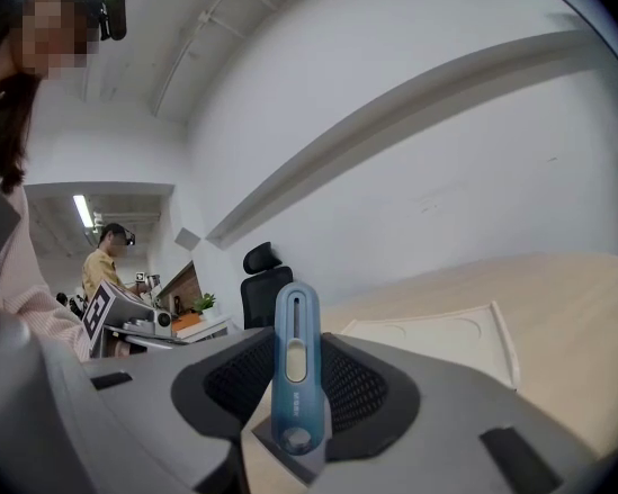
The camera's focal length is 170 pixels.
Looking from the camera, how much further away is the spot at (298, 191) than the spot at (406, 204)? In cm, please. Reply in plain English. Estimated 27.7cm.
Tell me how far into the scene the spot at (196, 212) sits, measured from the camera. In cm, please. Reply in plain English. Maybe 138.0cm.
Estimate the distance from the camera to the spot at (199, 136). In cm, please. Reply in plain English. It's roughly 130.2cm from the lens.
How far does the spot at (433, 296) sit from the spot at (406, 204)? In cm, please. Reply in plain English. I'd say 40.7cm.
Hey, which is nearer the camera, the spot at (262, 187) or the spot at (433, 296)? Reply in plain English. The spot at (433, 296) is closer to the camera.
